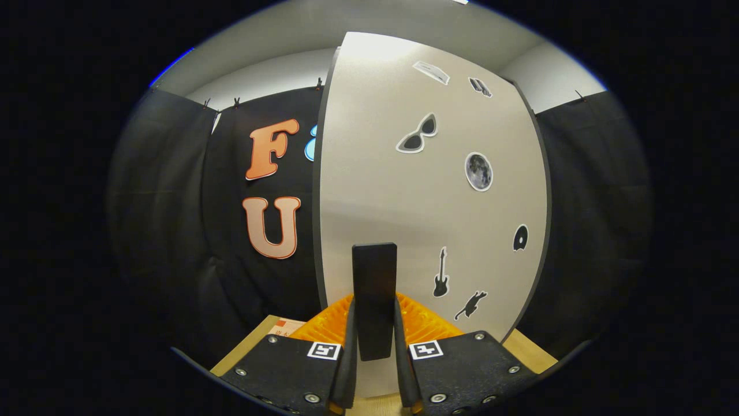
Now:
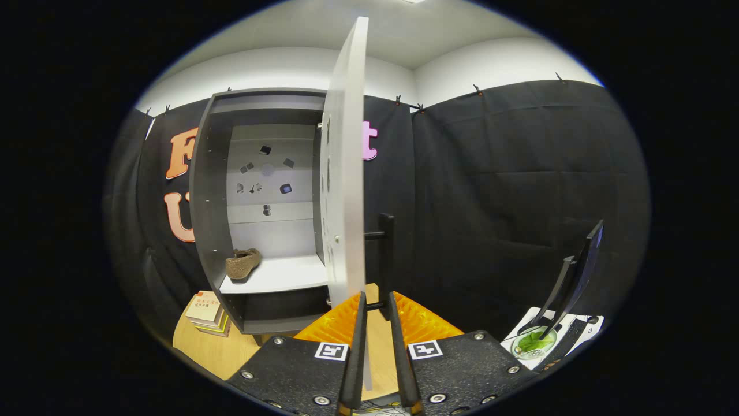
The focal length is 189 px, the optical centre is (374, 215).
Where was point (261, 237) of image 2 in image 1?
hidden
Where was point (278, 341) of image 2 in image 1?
on the gripper
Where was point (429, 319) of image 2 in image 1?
on the gripper
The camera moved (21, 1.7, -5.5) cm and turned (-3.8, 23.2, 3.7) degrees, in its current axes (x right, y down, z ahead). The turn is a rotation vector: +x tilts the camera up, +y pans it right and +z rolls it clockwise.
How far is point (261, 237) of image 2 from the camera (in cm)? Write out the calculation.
Same point in image 1: hidden, so can't triangulate
Depth ≈ 62.1 cm
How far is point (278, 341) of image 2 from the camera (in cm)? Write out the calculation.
Same point in image 1: it moves with the camera, so can't triangulate
Depth ≈ 6.2 cm
